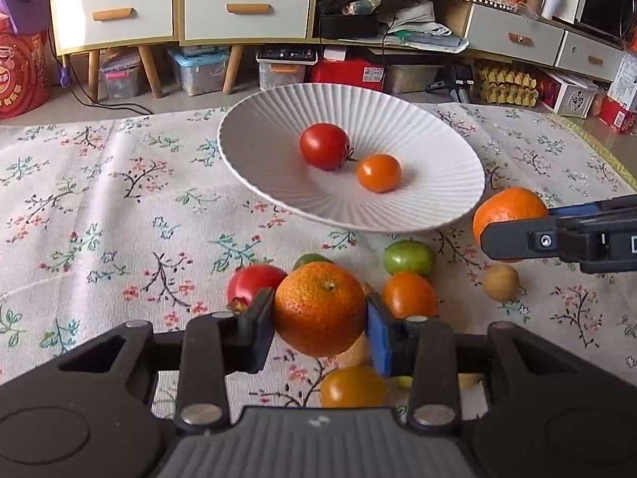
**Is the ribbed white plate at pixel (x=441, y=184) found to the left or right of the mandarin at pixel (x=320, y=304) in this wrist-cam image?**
right

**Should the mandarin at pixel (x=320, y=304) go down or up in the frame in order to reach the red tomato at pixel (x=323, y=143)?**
up

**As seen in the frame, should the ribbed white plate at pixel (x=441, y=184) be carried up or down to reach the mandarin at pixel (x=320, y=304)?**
down

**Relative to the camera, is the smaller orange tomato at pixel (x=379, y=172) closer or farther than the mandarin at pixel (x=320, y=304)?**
farther

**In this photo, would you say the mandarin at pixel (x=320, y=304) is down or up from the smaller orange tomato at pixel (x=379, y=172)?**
down

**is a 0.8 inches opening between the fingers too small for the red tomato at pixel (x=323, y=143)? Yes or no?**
Yes.

